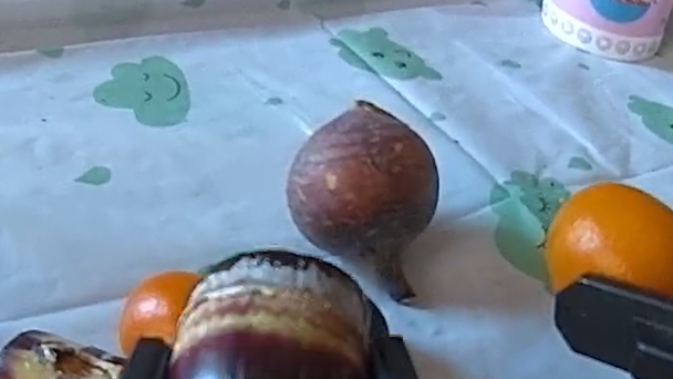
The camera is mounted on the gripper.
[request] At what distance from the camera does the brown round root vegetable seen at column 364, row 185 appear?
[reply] About 19.9 cm from the camera.
